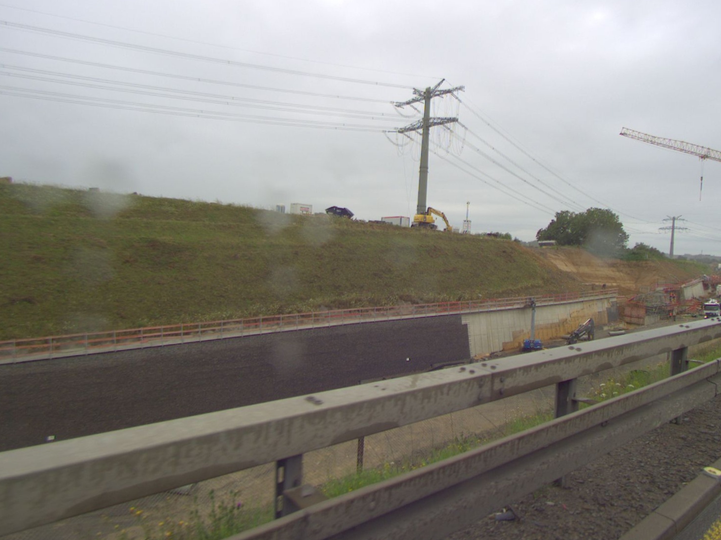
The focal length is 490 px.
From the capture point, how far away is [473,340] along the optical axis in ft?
193

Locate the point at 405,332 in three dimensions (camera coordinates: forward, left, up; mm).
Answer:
(52018, -4919, -6384)

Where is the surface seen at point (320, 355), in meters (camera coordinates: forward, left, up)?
(45.41, 3.62, -7.62)

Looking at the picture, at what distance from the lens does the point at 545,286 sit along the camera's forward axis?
77407 mm

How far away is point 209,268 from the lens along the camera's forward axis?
4883 centimetres

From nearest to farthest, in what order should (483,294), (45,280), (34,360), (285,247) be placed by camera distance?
1. (34,360)
2. (45,280)
3. (285,247)
4. (483,294)

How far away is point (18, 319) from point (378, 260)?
37.7 metres

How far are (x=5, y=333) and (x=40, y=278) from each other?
6.49 meters

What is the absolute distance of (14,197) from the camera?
1997 inches

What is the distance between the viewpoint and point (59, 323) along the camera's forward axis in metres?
37.5

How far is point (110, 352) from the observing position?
117 feet

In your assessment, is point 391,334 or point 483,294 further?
point 483,294

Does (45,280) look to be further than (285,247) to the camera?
No

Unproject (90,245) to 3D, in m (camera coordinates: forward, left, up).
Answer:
(45.80, 24.38, 2.11)

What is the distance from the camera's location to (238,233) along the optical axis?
56.0m

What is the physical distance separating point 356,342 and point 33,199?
35.7 metres

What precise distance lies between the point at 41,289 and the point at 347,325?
25224 mm

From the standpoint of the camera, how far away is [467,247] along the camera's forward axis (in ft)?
256

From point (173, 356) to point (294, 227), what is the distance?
2709 cm

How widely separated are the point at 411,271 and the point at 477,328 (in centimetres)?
1096

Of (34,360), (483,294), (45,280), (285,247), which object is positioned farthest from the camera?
(483,294)

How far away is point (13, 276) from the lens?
39736mm

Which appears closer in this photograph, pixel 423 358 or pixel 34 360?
pixel 34 360
